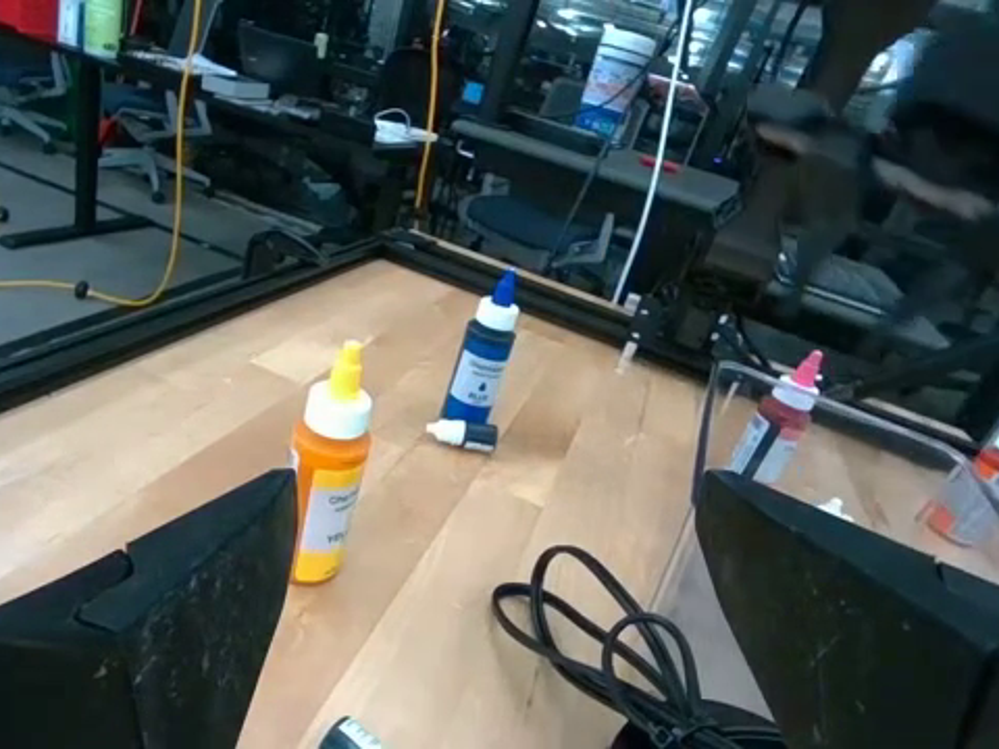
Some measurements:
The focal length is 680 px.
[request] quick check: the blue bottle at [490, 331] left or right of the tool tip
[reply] right
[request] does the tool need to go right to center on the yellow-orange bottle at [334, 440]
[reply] no
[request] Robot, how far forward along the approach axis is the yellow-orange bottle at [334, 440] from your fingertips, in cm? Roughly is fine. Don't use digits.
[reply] seventeen centimetres
